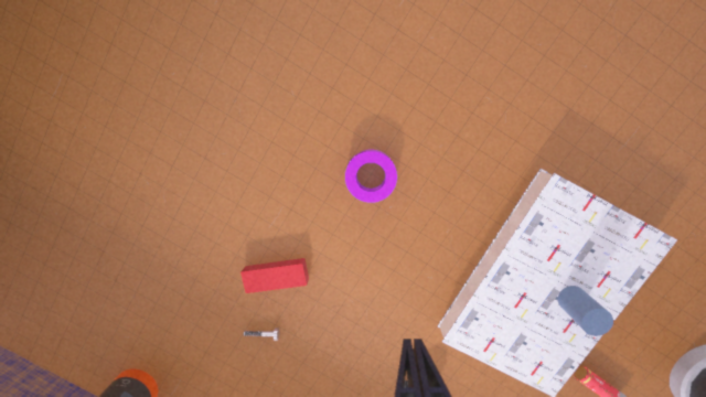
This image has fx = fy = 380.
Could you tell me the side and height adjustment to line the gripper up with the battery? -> 25.7 cm right / 25.5 cm down
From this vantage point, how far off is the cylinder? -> 36.0 cm
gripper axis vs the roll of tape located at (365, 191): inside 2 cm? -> no
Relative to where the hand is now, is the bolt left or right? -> left
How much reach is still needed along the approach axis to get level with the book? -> 23.0 cm
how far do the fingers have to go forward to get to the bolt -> 24.3 cm
